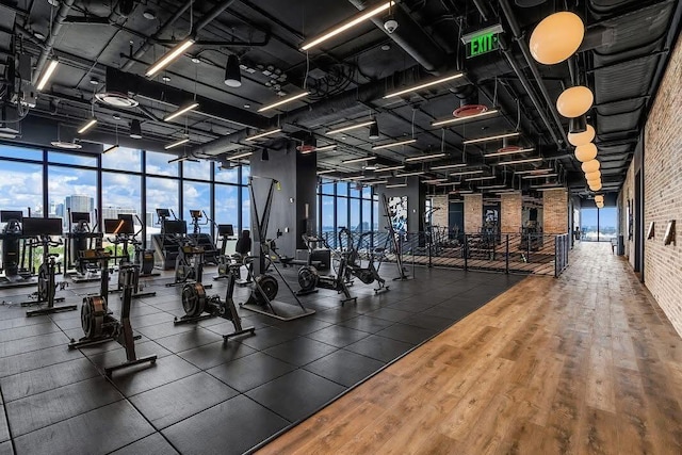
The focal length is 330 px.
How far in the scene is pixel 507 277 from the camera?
27.6ft

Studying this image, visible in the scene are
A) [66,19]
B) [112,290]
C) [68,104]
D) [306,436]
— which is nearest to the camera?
[306,436]

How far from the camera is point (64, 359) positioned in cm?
341

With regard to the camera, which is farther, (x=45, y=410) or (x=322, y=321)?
(x=322, y=321)

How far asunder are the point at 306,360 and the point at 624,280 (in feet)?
27.9

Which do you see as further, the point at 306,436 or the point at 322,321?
the point at 322,321

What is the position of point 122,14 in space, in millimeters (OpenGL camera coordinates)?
(-2709, 2636, -4133)

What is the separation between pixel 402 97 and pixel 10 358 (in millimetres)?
6903

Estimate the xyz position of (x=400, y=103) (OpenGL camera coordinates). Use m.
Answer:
(1.41, 2.95, -7.98)

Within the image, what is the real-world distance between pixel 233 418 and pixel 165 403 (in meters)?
0.63

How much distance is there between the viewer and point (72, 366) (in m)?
3.27

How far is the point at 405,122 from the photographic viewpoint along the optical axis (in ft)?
32.0

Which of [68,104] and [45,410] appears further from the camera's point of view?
[68,104]

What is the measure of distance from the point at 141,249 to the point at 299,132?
18.2 feet

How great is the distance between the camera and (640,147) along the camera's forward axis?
299 inches

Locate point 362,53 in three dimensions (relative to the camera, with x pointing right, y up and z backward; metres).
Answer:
(0.39, 3.08, -5.92)

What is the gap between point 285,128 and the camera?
8758 millimetres

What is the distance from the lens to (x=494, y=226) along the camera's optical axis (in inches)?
733

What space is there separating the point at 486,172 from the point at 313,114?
10.4m

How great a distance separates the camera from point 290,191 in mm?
10891

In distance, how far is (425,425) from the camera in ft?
7.48

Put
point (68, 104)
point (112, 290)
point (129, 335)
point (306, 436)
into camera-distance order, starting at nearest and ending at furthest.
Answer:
1. point (306, 436)
2. point (129, 335)
3. point (112, 290)
4. point (68, 104)

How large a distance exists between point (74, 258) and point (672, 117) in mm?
13065
